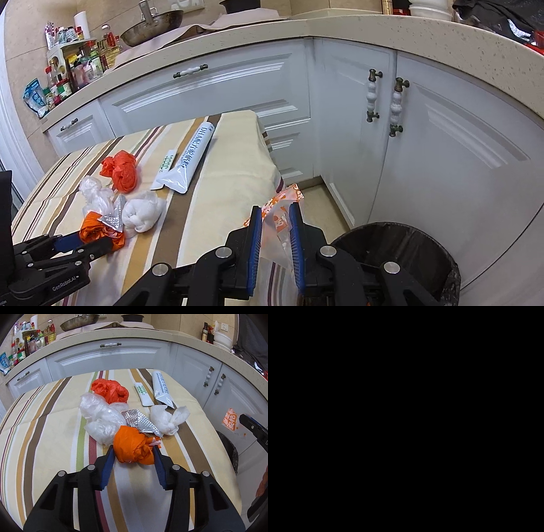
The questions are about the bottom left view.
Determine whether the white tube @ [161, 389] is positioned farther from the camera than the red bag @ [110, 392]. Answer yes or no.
yes
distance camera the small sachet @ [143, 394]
21 centimetres
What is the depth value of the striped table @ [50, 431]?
15 centimetres
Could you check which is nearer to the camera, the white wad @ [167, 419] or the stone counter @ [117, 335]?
the white wad
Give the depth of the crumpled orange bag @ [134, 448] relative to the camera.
10 centimetres
